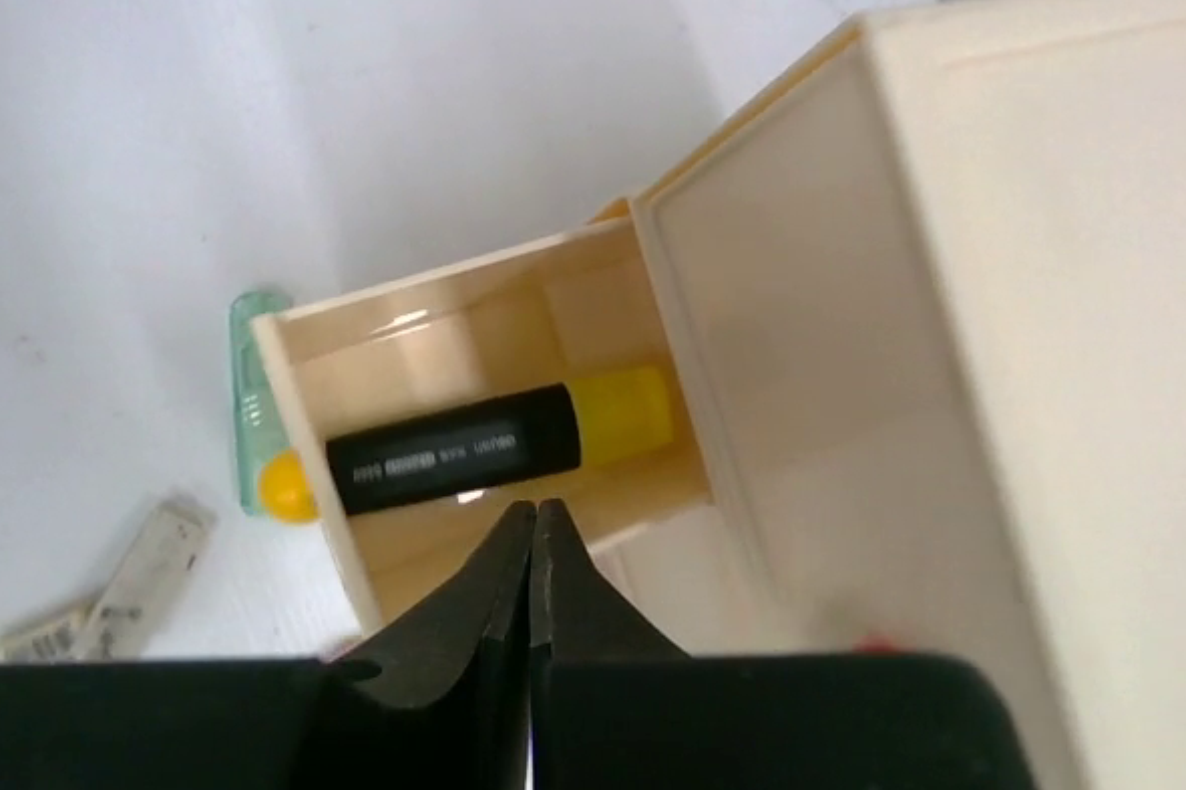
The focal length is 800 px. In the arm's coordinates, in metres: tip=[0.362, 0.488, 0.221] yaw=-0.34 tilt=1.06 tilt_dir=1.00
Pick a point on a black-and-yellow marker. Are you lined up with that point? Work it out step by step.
Black-and-yellow marker: at (473, 455)
Going straight down, the gripper lands at: (422, 523)
Gap right in the picture ~ 0.011 m
Gap up in the picture ~ 0.020 m
Picture right, in the arm's axes = (cos(yaw), sin(yaw)) = (cos(-0.34), sin(-0.34)) = (0.943, -0.333)
Picture up, in the arm's axes = (-sin(yaw), cos(yaw)) = (0.333, 0.943)
Move = gap right * picture right + gap up * picture up = 0.011 * (0.943, -0.333) + 0.020 * (0.333, 0.943) = (0.017, 0.015) m
Target = tip + move = (0.362, 0.488) + (0.017, 0.015) = (0.379, 0.503) m
Distance to move = sqrt(0.017**2 + 0.015**2) = 0.023 m
Lined up (within 0.02 m)? 0.023 >= 0.02, so no
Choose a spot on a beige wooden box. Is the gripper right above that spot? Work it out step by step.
Beige wooden box: at (965, 330)
Going straight down, the gripper lands at: (422, 523)
Gap right in the picture ~ 0.046 m
Gap up in the picture ~ 0.026 m
Picture right, in the arm's axes = (cos(yaw), sin(yaw)) = (cos(-0.34), sin(-0.34)) = (0.943, -0.333)
Picture up, in the arm's axes = (-sin(yaw), cos(yaw)) = (0.333, 0.943)
Move = gap right * picture right + gap up * picture up = 0.046 * (0.943, -0.333) + 0.026 * (0.333, 0.943) = (0.052, 0.009) m
Target = tip + move = (0.362, 0.488) + (0.052, 0.009) = (0.414, 0.497) m
Distance to move = sqrt(0.052**2 + 0.009**2) = 0.053 m
Lined up (within 0.02 m)? 0.053 >= 0.02, so no
